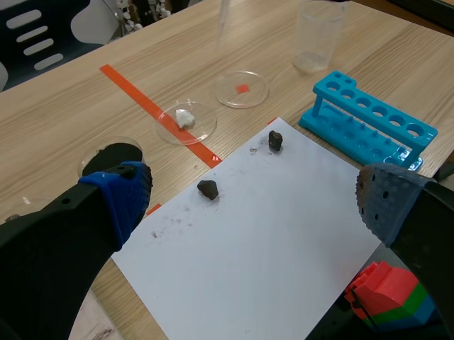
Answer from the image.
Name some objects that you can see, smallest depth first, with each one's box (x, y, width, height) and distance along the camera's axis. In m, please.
1. white paper sheet: [113, 119, 267, 221]; 0.324 m
2. dark rock: [197, 180, 21, 20]; 0.339 m
3. clear petri dish: [0, 196, 52, 28]; 0.357 m
4. dark rock: [269, 130, 14, 22]; 0.380 m
5. blue test tube rack: [299, 71, 139, 100]; 0.394 m
6. clear petri dish: [77, 137, 66, 41]; 0.399 m
7. clear plastic beaker: [292, 0, 54, 73]; 0.415 m
8. white rock: [176, 109, 19, 20]; 0.418 m
9. clear petri dish: [156, 101, 61, 44]; 0.434 m
10. clear petri dish: [214, 71, 55, 37]; 0.469 m
11. small orange square: [236, 84, 14, 10]; 0.471 m
12. black chair: [0, 0, 101, 90]; 0.955 m

